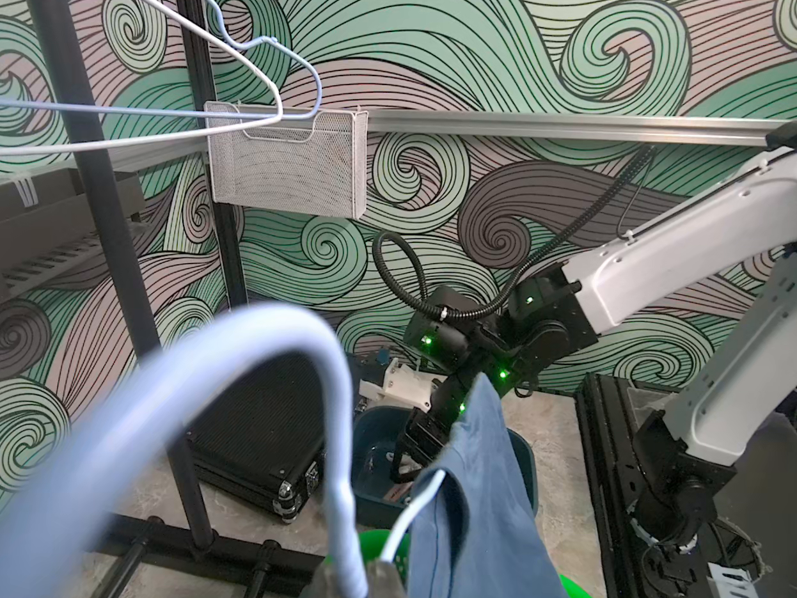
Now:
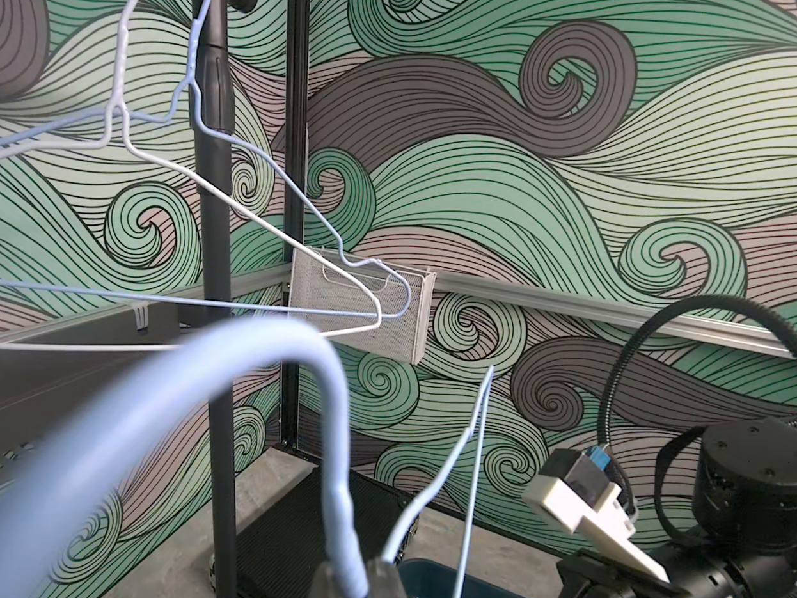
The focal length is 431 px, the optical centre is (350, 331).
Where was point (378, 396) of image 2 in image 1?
[326, 267]
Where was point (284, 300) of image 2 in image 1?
[207, 175]
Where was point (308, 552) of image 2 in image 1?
[269, 417]
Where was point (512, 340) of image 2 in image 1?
[456, 179]
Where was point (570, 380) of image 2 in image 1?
[516, 212]
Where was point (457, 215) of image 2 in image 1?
[384, 37]
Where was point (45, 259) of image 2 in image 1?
out of view
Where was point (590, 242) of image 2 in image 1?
[529, 47]
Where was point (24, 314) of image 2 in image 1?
out of view
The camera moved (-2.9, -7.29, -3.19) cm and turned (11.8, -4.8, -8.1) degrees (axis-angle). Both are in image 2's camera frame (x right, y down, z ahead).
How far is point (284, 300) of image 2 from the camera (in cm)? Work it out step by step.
Same point in image 1: (207, 175)
Lens distortion: small, but non-square pixels can throw off triangulation
Depth: about 92.7 cm
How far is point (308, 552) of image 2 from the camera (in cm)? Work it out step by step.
Same point in image 1: (269, 417)
Lens distortion: small, but non-square pixels can throw off triangulation
Depth: about 64.5 cm
